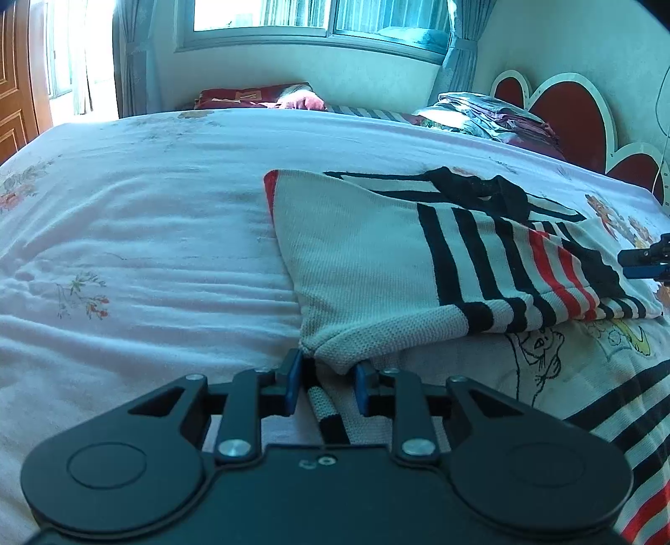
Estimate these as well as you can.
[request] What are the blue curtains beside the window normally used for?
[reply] They are used to cover the window to block light and give privacy.
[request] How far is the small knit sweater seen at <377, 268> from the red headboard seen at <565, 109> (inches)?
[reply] approx 70.9 inches
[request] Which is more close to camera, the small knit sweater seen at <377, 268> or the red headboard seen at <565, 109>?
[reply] The small knit sweater is in front.
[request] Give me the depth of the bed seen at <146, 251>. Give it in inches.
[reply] It's 8.2 inches away.
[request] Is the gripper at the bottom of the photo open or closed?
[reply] The gripper is partly open, with a gap between its two jaws.
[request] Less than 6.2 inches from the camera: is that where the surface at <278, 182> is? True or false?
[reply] False.
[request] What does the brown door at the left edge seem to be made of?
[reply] Wood
